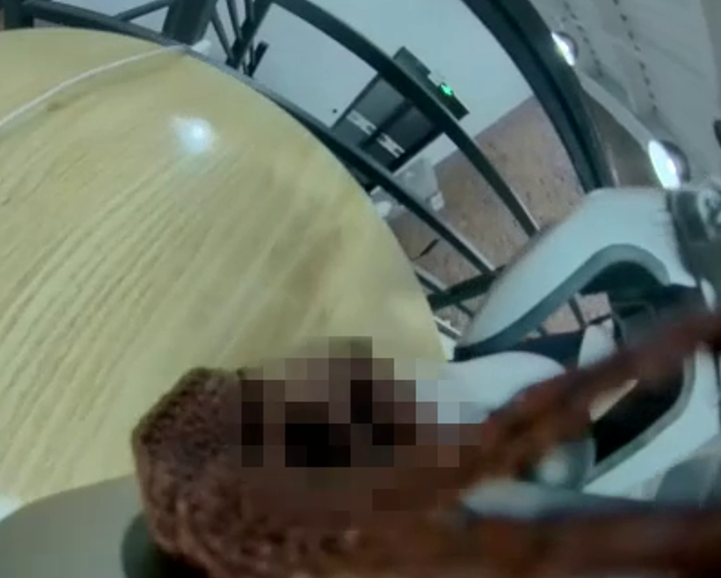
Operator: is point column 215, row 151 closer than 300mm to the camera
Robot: Yes.
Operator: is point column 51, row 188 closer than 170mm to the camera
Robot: Yes.
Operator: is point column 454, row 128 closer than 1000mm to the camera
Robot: Yes.
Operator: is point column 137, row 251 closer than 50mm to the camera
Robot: No.
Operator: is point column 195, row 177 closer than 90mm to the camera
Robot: No.
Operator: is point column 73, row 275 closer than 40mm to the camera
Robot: No.
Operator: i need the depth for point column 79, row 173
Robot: The camera's distance to point column 79, row 173 comes out to 84mm.
